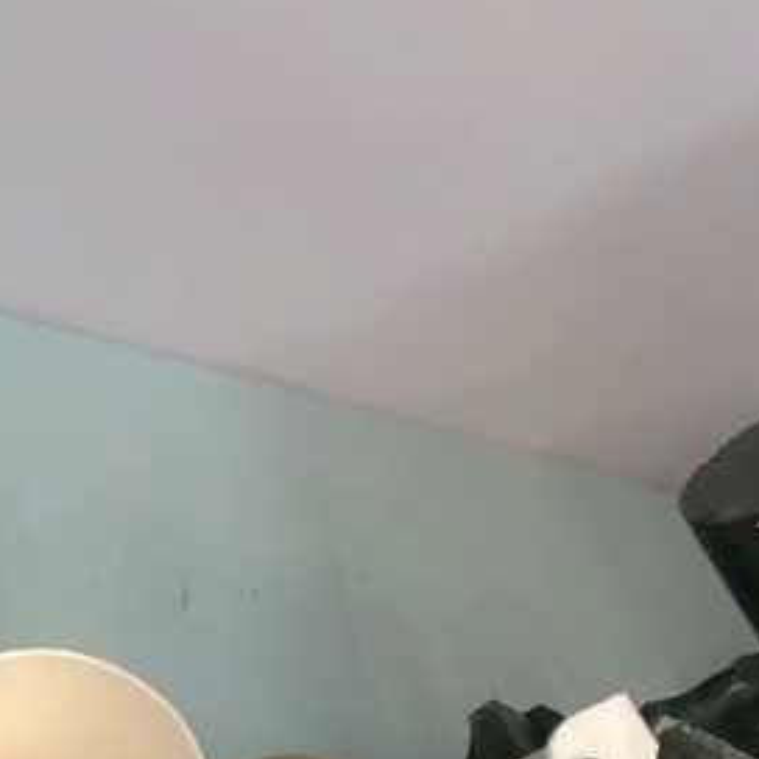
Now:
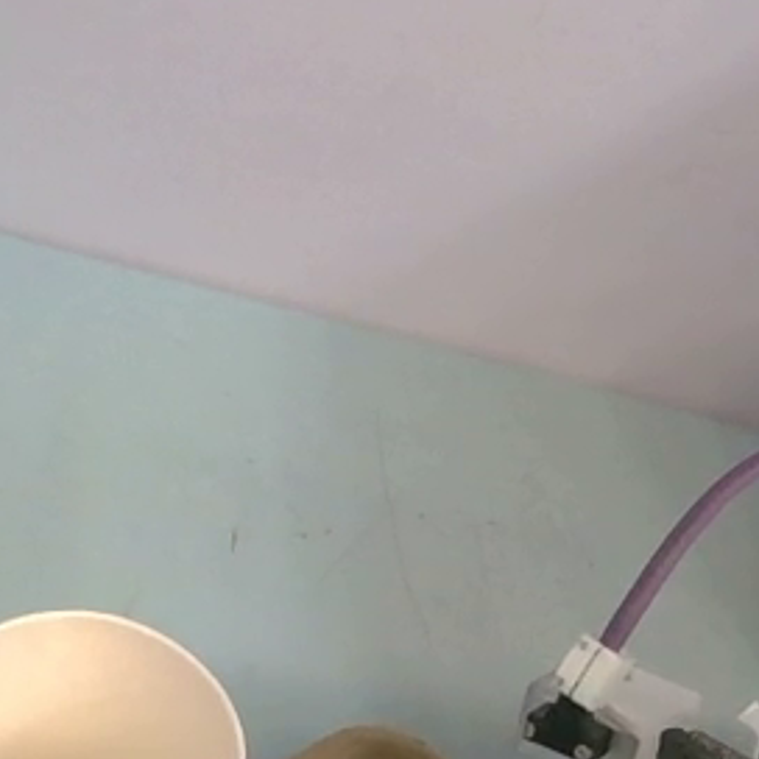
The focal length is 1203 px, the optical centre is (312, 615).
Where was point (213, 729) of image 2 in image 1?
[177, 758]
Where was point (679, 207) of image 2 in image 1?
[608, 284]
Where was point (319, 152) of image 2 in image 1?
[267, 228]
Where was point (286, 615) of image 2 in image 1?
[237, 669]
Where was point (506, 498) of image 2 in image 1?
[448, 558]
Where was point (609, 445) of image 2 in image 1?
[546, 509]
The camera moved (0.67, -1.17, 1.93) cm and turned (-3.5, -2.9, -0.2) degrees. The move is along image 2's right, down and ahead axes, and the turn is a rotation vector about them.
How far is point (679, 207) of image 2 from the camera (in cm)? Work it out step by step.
Match in image 1: (608, 284)
Lens distortion: small
Corrected for the turn = (608, 284) rotated by (3.5, 2.9, 0.2) degrees = (681, 199)
Disparity in y = 199 - 207 = -8 px, too small to triangulate
Estimated depth: about 88.6 cm
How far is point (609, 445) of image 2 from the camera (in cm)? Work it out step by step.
Match in image 1: (546, 509)
Lens distortion: small
Corrected for the turn = (546, 509) rotated by (3.5, 2.9, 0.2) degrees = (612, 434)
Disparity in y = 434 - 445 = -11 px
Pixels from centre = 434 - 615 = -181 px
Depth = (focal length * move down - pixels from centre * move ahead) / disparity = (1203 * (-1.17) - (-181) * 1.93) / (-11) = (-1407.51 - (-349.33)) / (-11) = -1058.18 / (-11) = 96.2 cm
